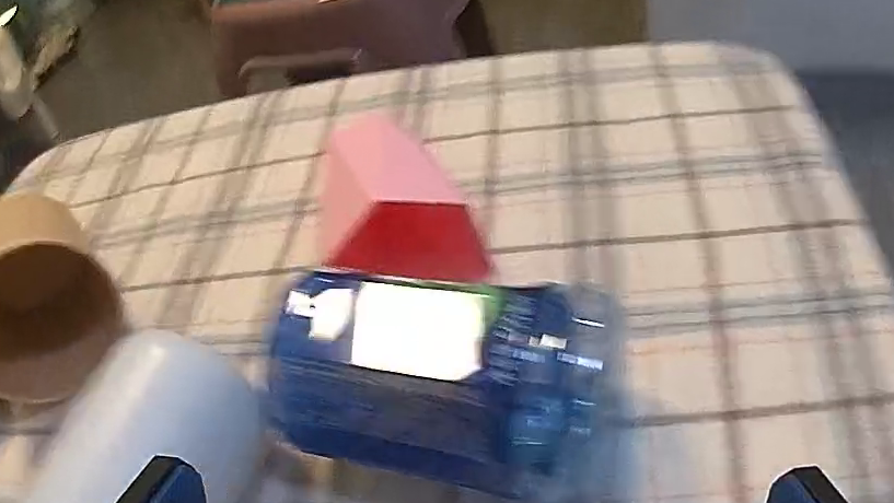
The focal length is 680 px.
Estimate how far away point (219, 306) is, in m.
0.315
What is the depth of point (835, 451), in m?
0.210
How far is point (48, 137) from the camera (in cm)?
162.8
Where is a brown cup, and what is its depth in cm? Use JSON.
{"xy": [42, 313], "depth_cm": 32.3}
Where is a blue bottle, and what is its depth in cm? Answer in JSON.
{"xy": [479, 387], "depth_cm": 18.4}
